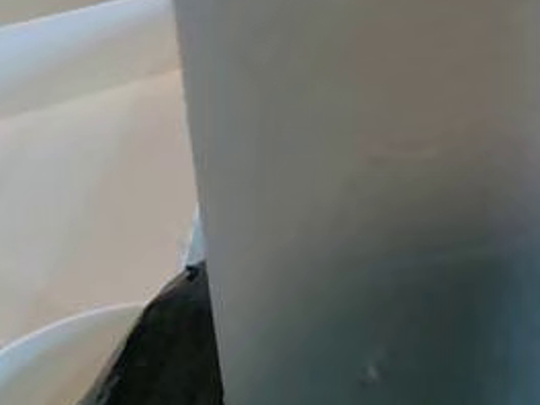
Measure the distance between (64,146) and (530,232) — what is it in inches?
7.96

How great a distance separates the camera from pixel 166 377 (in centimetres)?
6.5

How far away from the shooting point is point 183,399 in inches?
2.48

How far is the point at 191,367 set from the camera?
6.5cm

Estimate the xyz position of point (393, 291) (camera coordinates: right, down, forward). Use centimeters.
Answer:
(0.8, 0.5, 5.0)

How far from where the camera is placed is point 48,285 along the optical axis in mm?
192

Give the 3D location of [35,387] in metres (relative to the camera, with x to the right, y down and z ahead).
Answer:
(-0.043, 0.035, 0.159)

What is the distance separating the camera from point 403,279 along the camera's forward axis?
0.163 feet

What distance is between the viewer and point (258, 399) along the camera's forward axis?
5.9 cm

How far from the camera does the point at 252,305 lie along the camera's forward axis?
0.183 ft

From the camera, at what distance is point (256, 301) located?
56 mm

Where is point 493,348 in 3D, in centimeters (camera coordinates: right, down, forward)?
(1.4, 0.9, 5.0)

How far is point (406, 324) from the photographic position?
0.050 m
